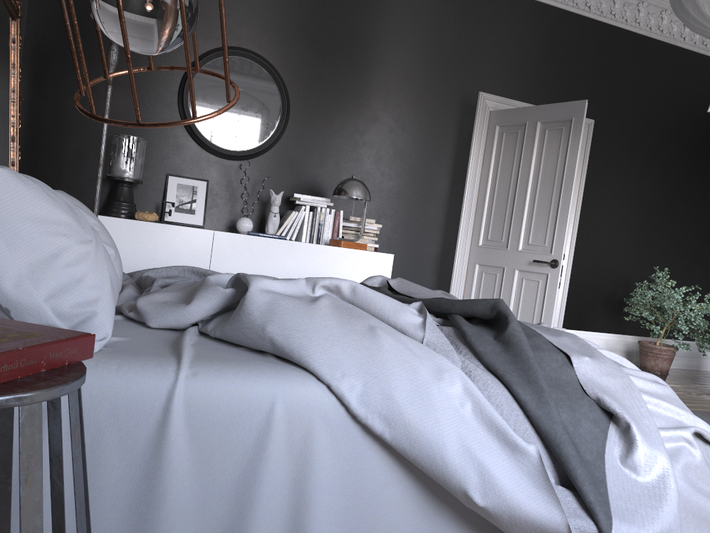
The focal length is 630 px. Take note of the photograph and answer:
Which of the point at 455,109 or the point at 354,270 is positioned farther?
the point at 455,109

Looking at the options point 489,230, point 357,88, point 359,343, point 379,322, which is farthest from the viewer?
point 489,230

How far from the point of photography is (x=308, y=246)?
16.3 ft

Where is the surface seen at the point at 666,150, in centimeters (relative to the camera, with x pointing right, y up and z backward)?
(344, 127, -697)

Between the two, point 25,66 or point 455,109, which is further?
point 455,109

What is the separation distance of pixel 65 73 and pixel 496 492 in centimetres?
460

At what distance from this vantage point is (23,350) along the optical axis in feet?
3.15

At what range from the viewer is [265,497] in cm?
162

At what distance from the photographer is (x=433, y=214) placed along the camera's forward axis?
19.8 ft

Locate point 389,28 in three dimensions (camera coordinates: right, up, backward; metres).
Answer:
(0.31, 2.14, -5.72)

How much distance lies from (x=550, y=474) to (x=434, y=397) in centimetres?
36

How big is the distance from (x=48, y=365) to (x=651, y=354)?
6229mm

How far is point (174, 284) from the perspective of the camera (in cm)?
234

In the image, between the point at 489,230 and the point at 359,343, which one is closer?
the point at 359,343

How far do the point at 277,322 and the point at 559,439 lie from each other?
0.85m

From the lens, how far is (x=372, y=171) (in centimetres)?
578

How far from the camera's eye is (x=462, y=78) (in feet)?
19.8

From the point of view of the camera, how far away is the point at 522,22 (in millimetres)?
6194

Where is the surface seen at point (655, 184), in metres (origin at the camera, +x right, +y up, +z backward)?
(3.31, 0.90, -6.95)

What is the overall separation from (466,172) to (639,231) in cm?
226

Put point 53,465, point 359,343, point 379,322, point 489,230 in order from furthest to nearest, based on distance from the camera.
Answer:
point 489,230 > point 379,322 > point 359,343 > point 53,465

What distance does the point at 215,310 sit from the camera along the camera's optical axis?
199 cm

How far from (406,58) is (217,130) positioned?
187 centimetres
